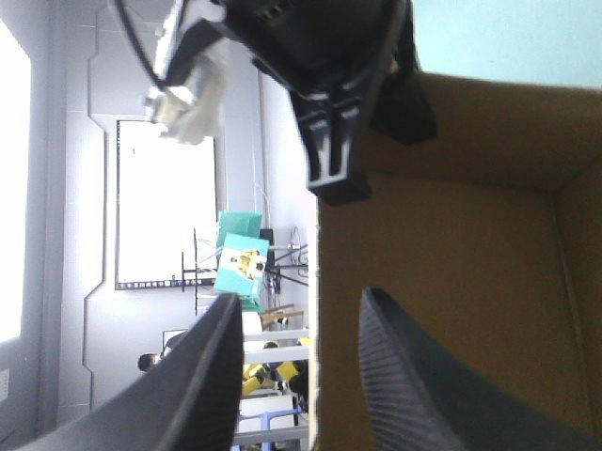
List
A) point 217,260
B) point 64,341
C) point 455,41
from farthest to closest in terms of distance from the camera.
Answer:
point 64,341
point 217,260
point 455,41

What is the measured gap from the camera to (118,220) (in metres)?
5.22

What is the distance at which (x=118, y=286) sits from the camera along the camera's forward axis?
5.02 m

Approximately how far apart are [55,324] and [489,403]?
5545mm

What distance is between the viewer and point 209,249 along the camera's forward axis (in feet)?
11.15

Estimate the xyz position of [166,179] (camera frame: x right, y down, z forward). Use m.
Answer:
(-1.518, -0.263, 5.430)

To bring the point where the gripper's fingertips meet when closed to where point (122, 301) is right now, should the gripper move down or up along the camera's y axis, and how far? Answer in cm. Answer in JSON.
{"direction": "down", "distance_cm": 103.3}

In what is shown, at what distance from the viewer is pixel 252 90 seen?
5836 millimetres

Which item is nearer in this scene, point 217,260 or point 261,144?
point 217,260

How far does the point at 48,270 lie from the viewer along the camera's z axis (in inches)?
194.48

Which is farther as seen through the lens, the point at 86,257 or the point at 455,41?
the point at 86,257

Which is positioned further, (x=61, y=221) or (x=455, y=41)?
(x=61, y=221)

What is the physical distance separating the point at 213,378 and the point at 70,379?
5.49m

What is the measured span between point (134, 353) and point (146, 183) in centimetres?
186.4

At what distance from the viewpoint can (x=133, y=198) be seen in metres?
5.30

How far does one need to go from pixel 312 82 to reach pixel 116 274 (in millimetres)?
5321

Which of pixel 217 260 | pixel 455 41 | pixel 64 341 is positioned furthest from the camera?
pixel 64 341

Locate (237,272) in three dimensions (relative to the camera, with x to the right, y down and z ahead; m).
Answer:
(-0.407, 0.481, 3.164)

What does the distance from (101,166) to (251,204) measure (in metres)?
1.75

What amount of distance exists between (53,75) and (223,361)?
5909mm

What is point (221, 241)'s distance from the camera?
129.24 inches

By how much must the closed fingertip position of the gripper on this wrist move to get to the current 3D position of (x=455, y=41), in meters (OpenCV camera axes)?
(0.147, -0.182, 0.319)

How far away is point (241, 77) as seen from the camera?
5.87 meters

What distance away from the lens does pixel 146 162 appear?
5.42 m

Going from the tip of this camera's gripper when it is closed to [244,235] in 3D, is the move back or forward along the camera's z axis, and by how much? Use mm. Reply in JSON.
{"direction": "forward", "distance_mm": 3210}

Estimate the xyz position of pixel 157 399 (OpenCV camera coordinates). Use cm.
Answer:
(-2.1, 3.0, 7.1)

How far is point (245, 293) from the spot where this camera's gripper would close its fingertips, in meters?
3.09
